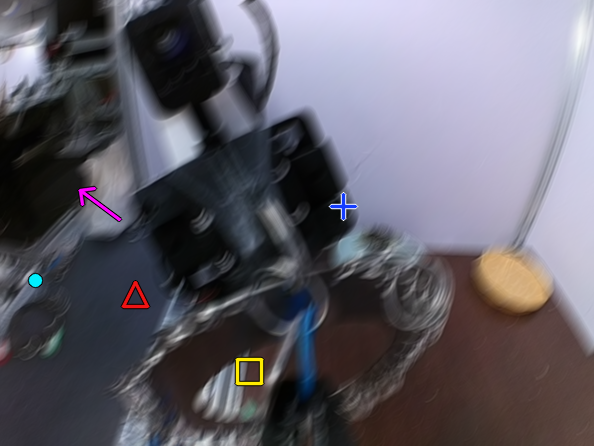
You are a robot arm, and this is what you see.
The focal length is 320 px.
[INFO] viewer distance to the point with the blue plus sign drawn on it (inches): 6.4
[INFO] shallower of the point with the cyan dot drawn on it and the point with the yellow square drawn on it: point with the yellow square drawn on it
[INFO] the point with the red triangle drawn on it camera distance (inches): 20.9
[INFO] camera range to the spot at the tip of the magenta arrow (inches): 92.9
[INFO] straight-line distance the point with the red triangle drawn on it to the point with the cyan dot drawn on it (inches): 10.7
